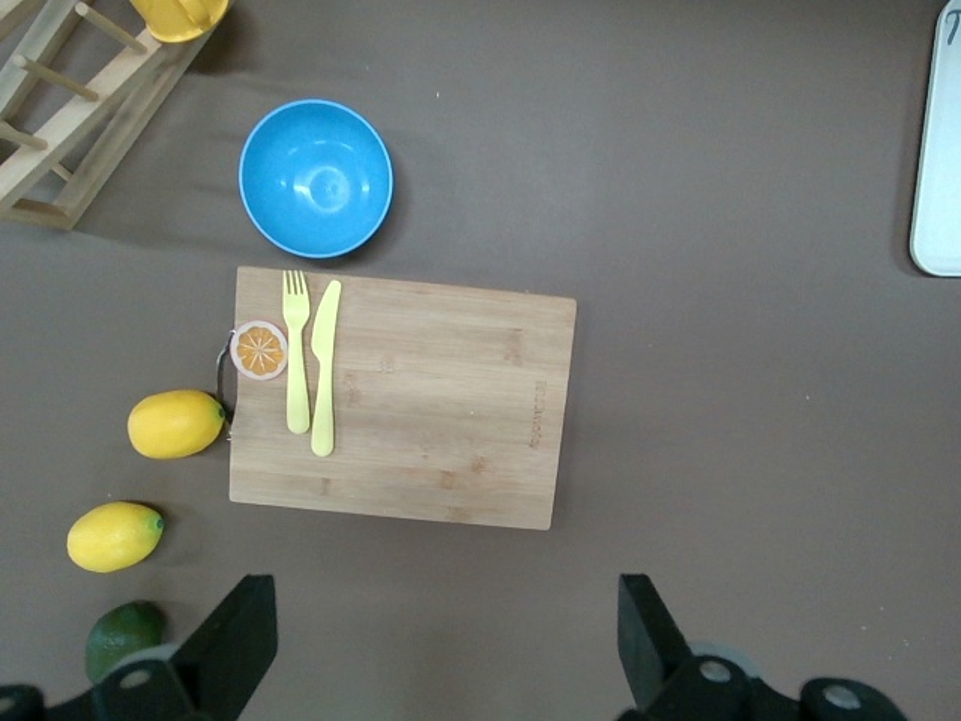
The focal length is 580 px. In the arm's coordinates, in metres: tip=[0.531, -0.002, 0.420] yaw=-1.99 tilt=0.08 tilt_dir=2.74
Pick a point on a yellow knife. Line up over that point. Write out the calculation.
Yellow knife: at (325, 322)
Spot straight below the gripper: (473, 357)
Offset right in the picture ≈ -0.142 m
Offset up in the picture ≈ 0.039 m
Picture right, in the arm's axes = (cos(yaw), sin(yaw)) = (cos(-1.99), sin(-1.99)) = (-0.407, -0.913)
Picture up, in the arm's axes = (-sin(yaw), cos(yaw)) = (0.913, -0.407)
Move = offset right × picture right + offset up × picture up = -0.142 × (-0.407, -0.913) + 0.039 × (0.913, -0.407) = (0.093, 0.114) m
Goal = tip + move = (0.531, -0.002) + (0.093, 0.114) = (0.624, 0.112) m
Length of the move = √(0.093² + 0.114²) = 0.147 m
Lined up already (within 0.02 m)? 0.147 ≥ 0.02, so no
